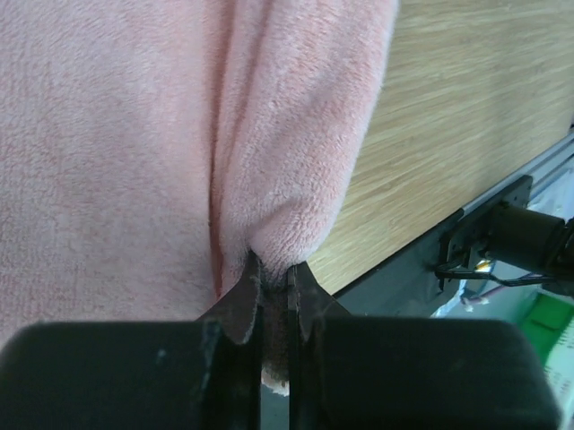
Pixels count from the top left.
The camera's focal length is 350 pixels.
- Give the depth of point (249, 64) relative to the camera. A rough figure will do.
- Somewhere near 14 centimeters.
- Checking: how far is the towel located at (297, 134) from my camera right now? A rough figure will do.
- 13 centimeters from the camera.
